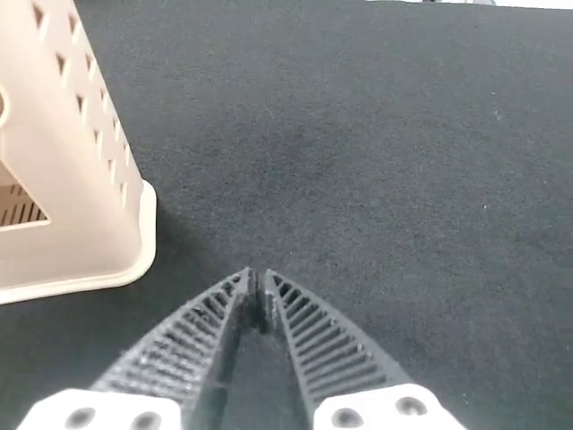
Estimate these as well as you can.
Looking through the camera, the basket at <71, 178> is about 14.1 cm away.
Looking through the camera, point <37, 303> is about 20.1 cm away.
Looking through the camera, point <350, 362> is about 9.2 cm away.
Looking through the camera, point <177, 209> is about 23.5 cm away.
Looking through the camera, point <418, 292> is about 20.1 cm away.
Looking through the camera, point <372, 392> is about 8.0 cm away.
